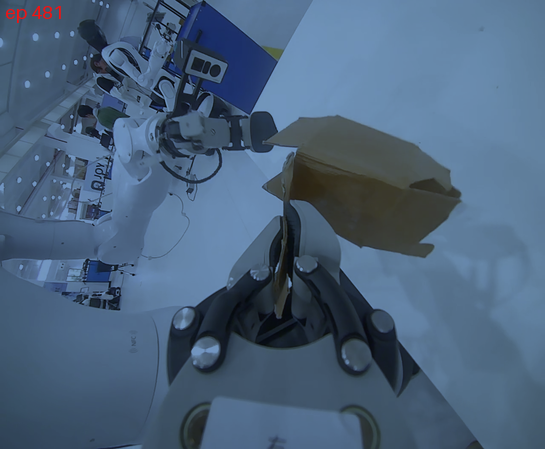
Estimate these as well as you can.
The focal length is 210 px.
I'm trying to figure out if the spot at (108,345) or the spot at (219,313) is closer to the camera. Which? The spot at (219,313) is closer to the camera.
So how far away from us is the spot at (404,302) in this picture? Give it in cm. About 27.4 cm from the camera.
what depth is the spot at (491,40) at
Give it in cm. Somewhere near 25.4 cm.
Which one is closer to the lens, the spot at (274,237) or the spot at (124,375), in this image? The spot at (274,237) is closer to the camera.
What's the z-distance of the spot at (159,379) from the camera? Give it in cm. About 29.6 cm.
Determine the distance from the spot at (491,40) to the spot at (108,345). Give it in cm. It's about 70.6 cm.
